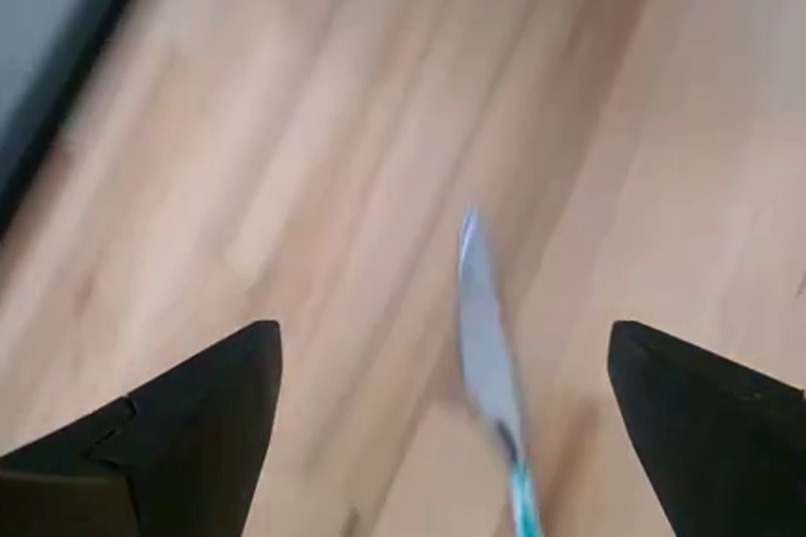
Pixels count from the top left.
### gripper left or right of the silver blade?
left

### Is the claw left of the teal-patterned handle?
yes

### From the teal-patterned handle, is the silver blade down or up in the frame?
up

